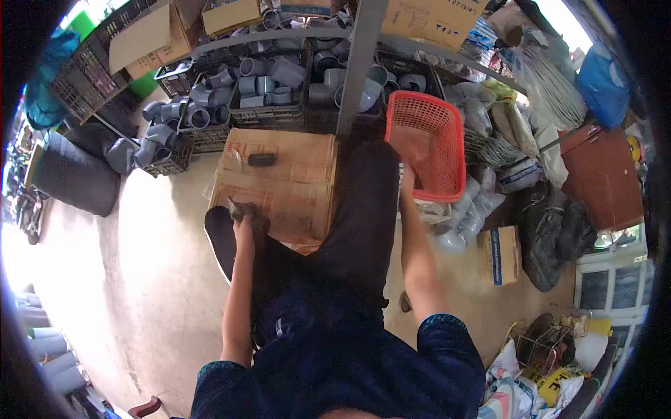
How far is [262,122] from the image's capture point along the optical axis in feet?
2.98

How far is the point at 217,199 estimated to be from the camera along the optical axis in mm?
779

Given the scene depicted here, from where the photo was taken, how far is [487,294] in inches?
39.76

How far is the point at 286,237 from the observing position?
0.79 meters

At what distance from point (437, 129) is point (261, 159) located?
2.651 feet

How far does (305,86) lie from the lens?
2.913 feet

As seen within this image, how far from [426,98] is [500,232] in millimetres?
812

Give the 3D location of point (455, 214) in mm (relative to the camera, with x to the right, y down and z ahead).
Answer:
(666, 22, 1033)

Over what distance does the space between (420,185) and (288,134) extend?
62.2 cm

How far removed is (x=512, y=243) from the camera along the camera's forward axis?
2.931ft

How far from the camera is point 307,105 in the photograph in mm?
895

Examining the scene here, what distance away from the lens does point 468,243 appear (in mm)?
1037

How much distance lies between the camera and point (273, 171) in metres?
0.84

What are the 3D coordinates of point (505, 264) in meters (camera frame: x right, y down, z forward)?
(0.952, 0.296, 0.882)

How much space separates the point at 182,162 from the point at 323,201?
83.4cm

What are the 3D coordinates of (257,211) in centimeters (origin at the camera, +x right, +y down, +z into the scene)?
(-21.8, 0.3, 60.6)

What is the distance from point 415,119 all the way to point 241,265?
90.9cm

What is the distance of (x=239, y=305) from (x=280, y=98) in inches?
34.49
